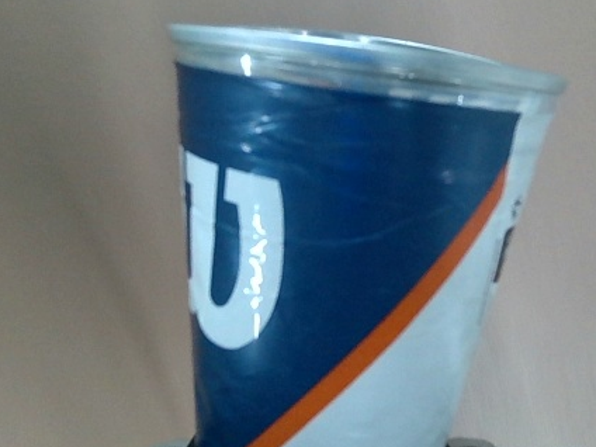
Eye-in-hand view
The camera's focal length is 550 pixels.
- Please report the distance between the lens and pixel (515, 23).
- 9.5 in
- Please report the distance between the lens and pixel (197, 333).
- 4.2 in
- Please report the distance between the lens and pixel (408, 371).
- 3.7 in
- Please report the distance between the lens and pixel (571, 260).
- 9.3 in
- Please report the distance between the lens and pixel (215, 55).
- 3.5 in
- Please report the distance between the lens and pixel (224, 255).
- 3.7 in
